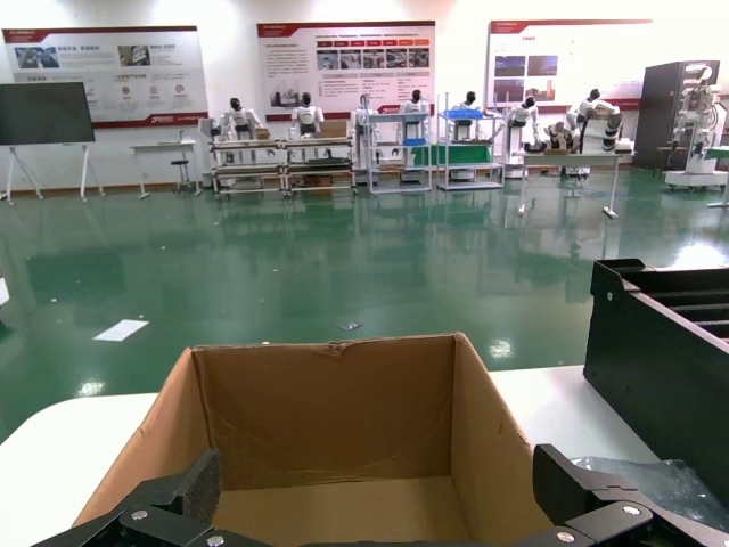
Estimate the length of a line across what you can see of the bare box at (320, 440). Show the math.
Physical size ≈ 24.5 cm
Edge pixels: (129, 442), (528, 438)
Apparent size = √((528 - 129)² + (442 - 438)²) = 399 px
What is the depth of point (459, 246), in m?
3.871
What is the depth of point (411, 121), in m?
6.065
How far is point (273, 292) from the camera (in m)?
3.079
